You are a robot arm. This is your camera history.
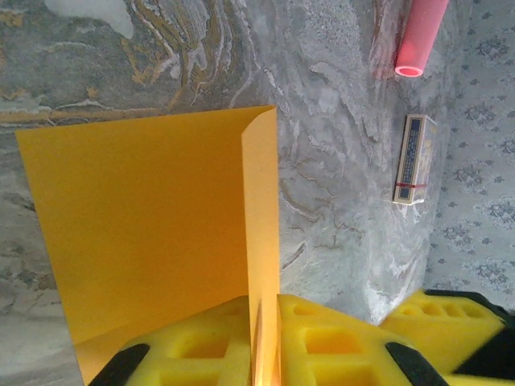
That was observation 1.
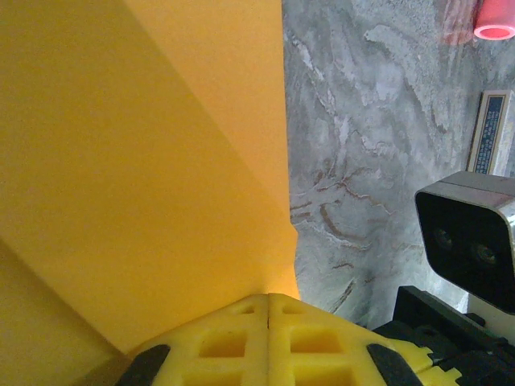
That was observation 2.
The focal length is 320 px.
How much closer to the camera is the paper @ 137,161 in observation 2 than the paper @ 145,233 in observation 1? 0.036 m
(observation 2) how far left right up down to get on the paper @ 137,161 left by 0.023 m, up by 0.053 m
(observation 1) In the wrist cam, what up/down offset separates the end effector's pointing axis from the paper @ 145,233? up by 0.021 m
